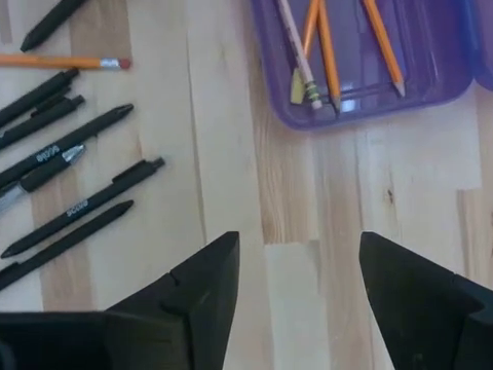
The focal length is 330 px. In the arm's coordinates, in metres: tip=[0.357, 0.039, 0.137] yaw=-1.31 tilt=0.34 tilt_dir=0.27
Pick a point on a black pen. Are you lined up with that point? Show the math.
Black pen: at (111, 117)
Going straight down, the gripper lands at: (283, 206)
Offset right in the image ≈ -0.130 m
Offset up in the image ≈ 0.068 m
Image right, in the arm's axes = (cos(yaw), sin(yaw)) = (cos(-1.31), sin(-1.31)) = (0.258, -0.966)
Image up, in the arm's axes = (-sin(yaw), cos(yaw)) = (0.966, 0.258)
Move = offset right × image right + offset up × image up = -0.130 × (0.258, -0.966) + 0.068 × (0.966, 0.258) = (0.032, 0.143) m
New position = tip + move = (0.357, 0.039) + (0.032, 0.143) = (0.389, 0.182) m
Distance to move = √(0.032² + 0.143²) = 0.147 m
Lined up (within 0.02 m)? 0.147 ≥ 0.02, so no
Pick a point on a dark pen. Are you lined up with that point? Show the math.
Dark pen: at (38, 178)
Going straight down, the gripper lands at: (283, 206)
Offset right in the image ≈ -0.185 m
Offset up in the image ≈ 0.021 m
Image right, in the arm's axes = (cos(yaw), sin(yaw)) = (cos(-1.31), sin(-1.31)) = (0.258, -0.966)
Image up, in the arm's axes = (-sin(yaw), cos(yaw)) = (0.966, 0.258)
Move = offset right × image right + offset up × image up = -0.185 × (0.258, -0.966) + 0.021 × (0.966, 0.258) = (-0.027, 0.184) m
New position = tip + move = (0.357, 0.039) + (-0.027, 0.184) = (0.330, 0.223) m
Distance to move = √((-0.027)² + 0.184²) = 0.186 m
Lined up (within 0.02 m)? 0.186 ≥ 0.02, so no
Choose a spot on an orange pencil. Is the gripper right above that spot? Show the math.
Orange pencil: at (378, 26)
Going straight down, the gripper lands at: (283, 206)
Offset right in the image ≈ 0.071 m
Offset up in the image ≈ 0.136 m
Image right, in the arm's axes = (cos(yaw), sin(yaw)) = (cos(-1.31), sin(-1.31)) = (0.258, -0.966)
Image up, in the arm's axes = (-sin(yaw), cos(yaw)) = (0.966, 0.258)
Move = offset right × image right + offset up × image up = 0.071 × (0.258, -0.966) + 0.136 × (0.966, 0.258) = (0.150, -0.033) m
New position = tip + move = (0.357, 0.039) + (0.150, -0.033) = (0.507, 0.006) m
Distance to move = √(0.150² + (-0.033)²) = 0.154 m
Lined up (within 0.02 m)? 0.154 ≥ 0.02, so no
